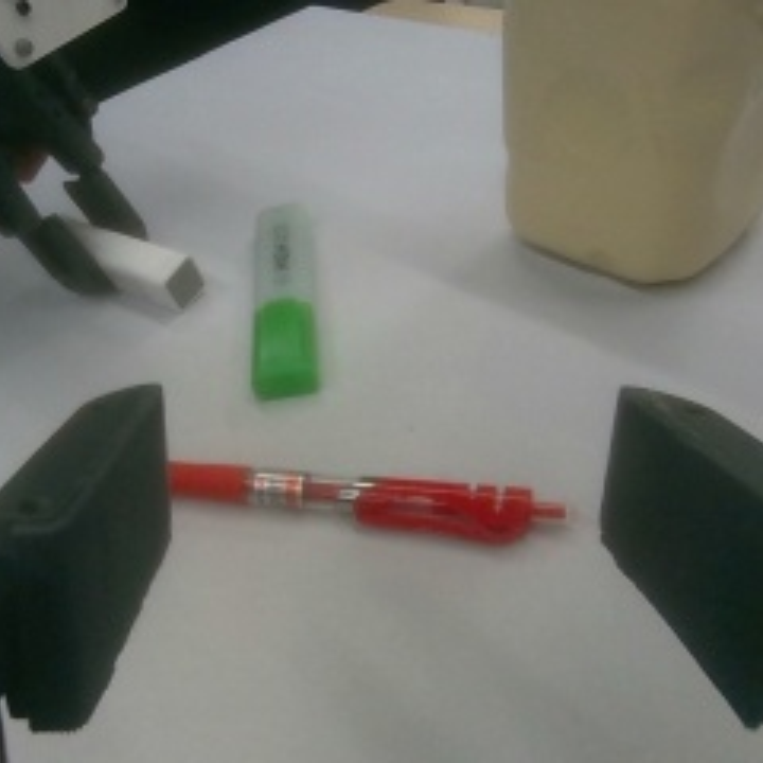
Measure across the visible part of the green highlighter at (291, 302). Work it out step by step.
Actual size ≈ 2.3 cm
Opposite edges: (255, 302), (313, 302)
Size in the image = 313 - 255 = 58 px
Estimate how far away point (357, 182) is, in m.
0.36
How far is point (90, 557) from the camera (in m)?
0.07
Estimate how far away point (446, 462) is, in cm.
21.8
